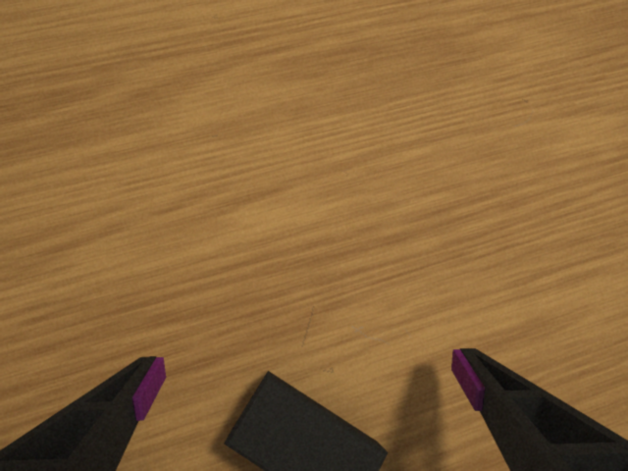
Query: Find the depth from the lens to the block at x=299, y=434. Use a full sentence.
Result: Relative to the camera, the block at x=299, y=434 sits at a depth of 108 millimetres.
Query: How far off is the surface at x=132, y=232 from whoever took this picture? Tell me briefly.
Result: The depth of the surface at x=132, y=232 is 132 millimetres.
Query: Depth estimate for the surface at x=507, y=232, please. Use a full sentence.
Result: The surface at x=507, y=232 has a depth from the camera of 142 millimetres.
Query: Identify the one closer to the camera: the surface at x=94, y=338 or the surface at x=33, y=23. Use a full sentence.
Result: Between the surface at x=33, y=23 and the surface at x=94, y=338, the nearer to the camera turns out to be the surface at x=94, y=338.
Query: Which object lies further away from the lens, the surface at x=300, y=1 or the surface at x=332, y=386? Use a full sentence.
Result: Out of the surface at x=300, y=1 and the surface at x=332, y=386, the one further from the camera is the surface at x=300, y=1.
